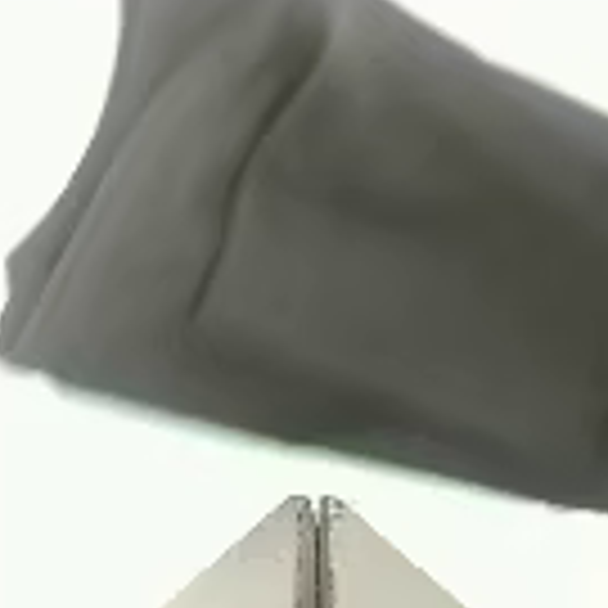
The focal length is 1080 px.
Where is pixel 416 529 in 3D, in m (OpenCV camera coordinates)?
(0.044, 0.089, 0.421)

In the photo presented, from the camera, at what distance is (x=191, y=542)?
0.391 meters

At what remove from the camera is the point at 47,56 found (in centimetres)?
37.5

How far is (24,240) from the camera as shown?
37.1 centimetres

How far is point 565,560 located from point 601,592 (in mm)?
24

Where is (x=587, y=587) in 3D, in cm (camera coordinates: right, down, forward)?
(12.1, 12.1, 45.3)

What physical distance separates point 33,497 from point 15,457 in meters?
0.015

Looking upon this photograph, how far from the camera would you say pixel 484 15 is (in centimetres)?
43.8

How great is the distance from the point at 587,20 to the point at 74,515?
28.8cm

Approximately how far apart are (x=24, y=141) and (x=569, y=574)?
27.8cm

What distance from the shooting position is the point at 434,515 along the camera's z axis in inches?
16.64

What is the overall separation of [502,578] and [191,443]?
14.4 centimetres

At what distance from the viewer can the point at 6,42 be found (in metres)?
0.371

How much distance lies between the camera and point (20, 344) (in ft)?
1.214

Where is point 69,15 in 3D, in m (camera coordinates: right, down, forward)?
(-0.080, -0.098, 0.378)

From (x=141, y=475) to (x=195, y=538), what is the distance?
0.102ft

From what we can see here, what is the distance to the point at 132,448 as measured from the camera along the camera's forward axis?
1.261 feet

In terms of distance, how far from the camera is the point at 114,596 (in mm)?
380
